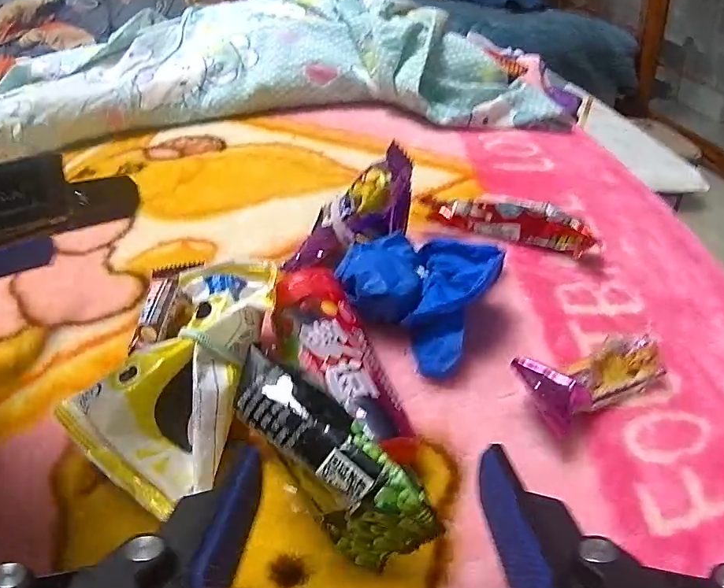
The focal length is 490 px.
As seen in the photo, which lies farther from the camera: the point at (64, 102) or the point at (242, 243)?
the point at (64, 102)

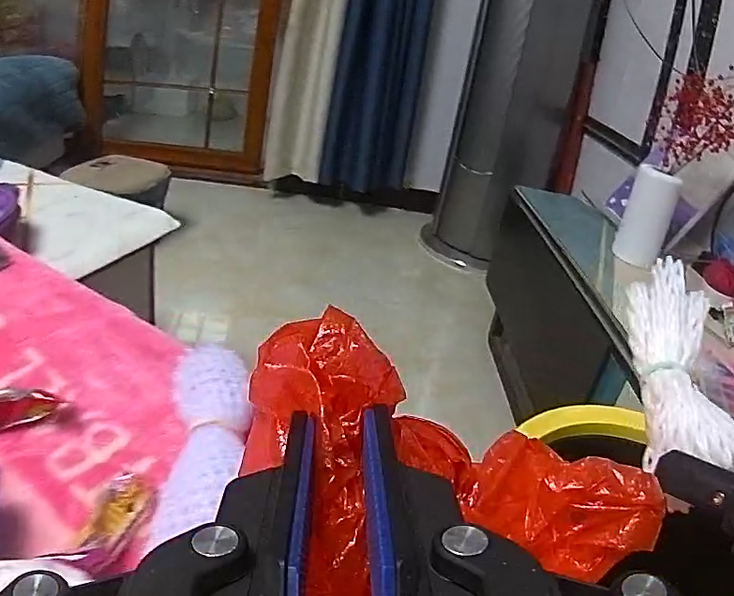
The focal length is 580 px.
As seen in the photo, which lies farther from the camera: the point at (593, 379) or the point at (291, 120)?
the point at (291, 120)

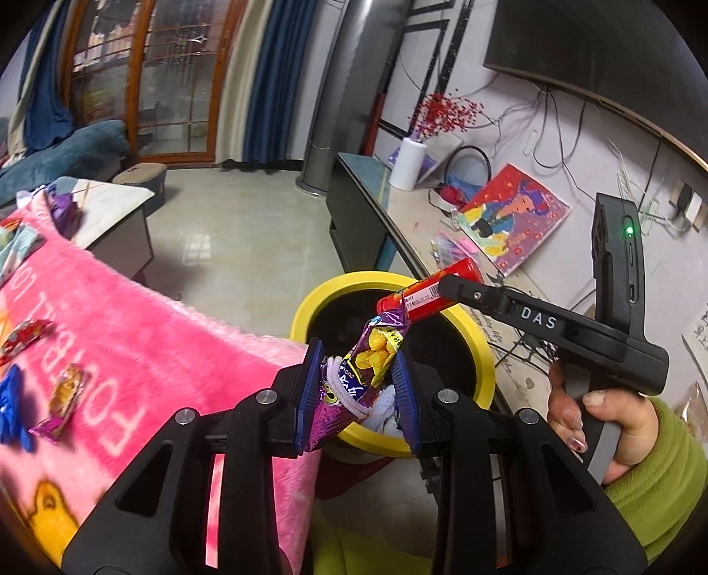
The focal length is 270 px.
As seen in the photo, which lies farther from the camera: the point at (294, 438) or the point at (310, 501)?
the point at (310, 501)

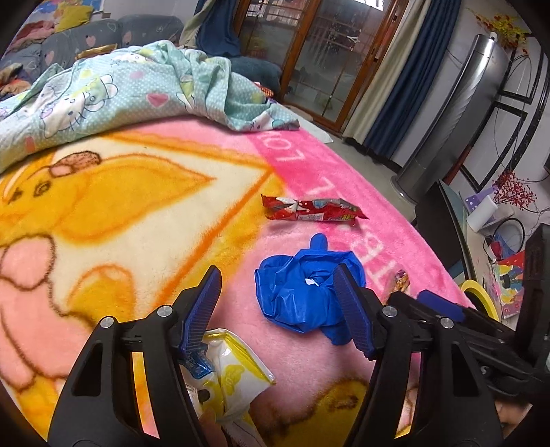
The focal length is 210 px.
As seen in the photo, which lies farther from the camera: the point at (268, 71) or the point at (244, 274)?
the point at (268, 71)

